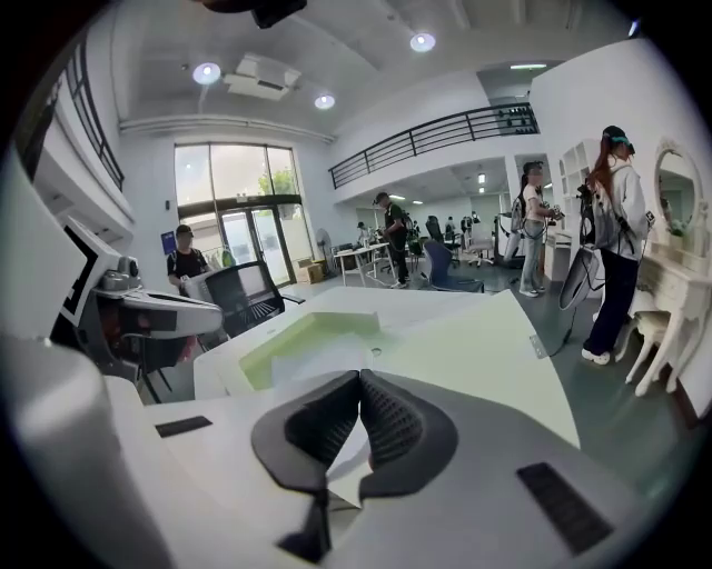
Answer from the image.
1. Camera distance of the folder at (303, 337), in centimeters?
44.4 cm
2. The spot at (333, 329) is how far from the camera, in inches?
18.1 in
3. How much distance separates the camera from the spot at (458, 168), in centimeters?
373.7 cm
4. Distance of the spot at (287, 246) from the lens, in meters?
5.034 m
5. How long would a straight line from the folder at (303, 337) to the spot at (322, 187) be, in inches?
246.7 in
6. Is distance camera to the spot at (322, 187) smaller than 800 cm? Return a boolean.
True
